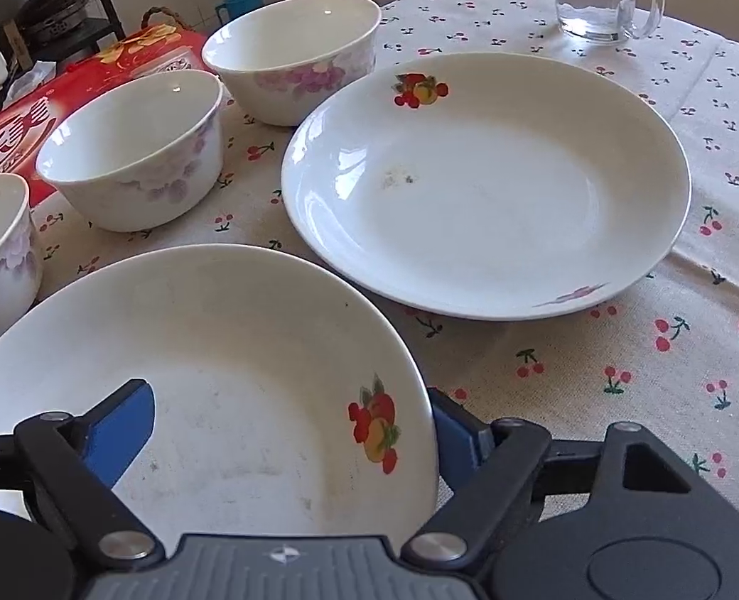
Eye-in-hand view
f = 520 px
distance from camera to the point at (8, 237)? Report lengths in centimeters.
It's 18.9 cm away.
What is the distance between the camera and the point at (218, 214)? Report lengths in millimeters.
It's 264 mm away.
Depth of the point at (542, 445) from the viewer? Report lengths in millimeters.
88 mm or so.
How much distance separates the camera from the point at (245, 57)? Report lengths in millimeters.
Around 310 mm.
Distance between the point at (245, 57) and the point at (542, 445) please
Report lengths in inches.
About 12.1 in apart.
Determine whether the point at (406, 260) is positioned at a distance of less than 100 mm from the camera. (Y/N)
N.
